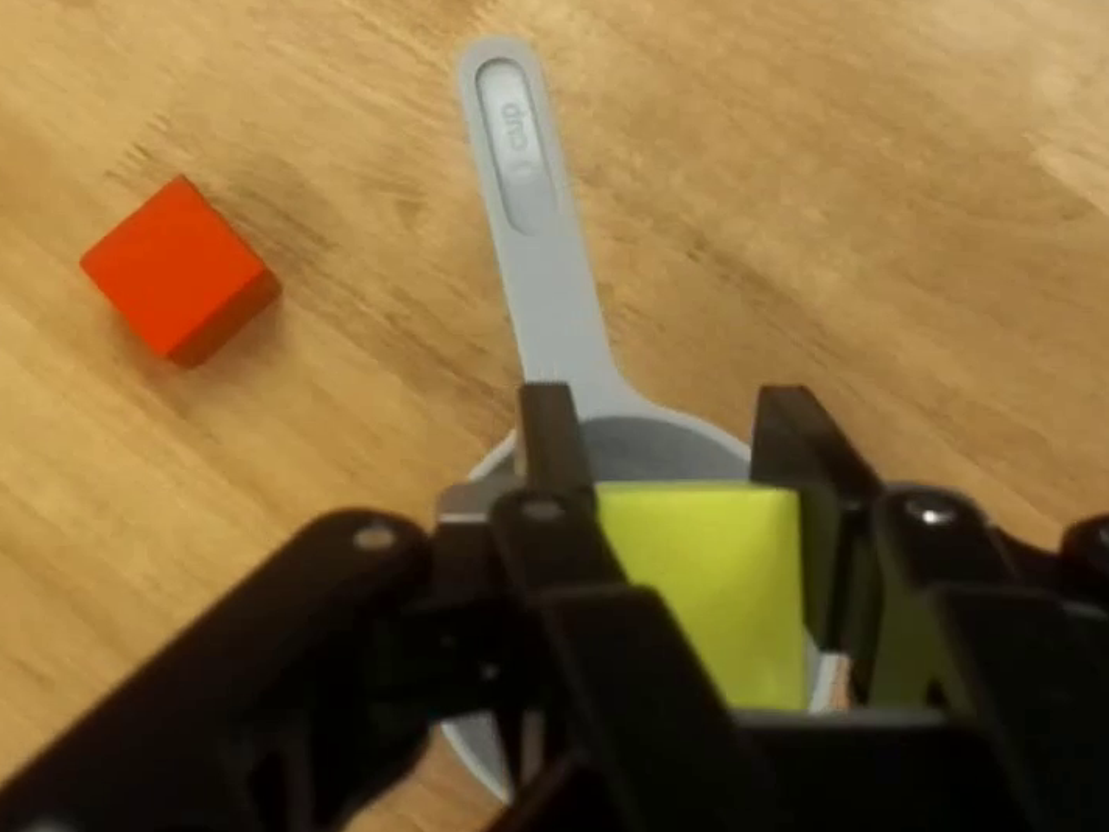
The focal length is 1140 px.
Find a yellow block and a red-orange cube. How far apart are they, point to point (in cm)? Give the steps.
Yellow block: at (705, 535), depth ≈ 14.6 cm
Red-orange cube: at (185, 282), depth ≈ 27.0 cm
Offset across the image ≈ 10.3 cm
Depth offset = 27.0 − 14.6 = 12.4 cm
Straight-line distance = √(offset across the image² + depth offset²) = √(10.3² + 12.4²) = 16.1 cm
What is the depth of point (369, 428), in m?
0.295
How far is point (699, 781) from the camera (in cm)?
7.8
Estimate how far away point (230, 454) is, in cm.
29.4
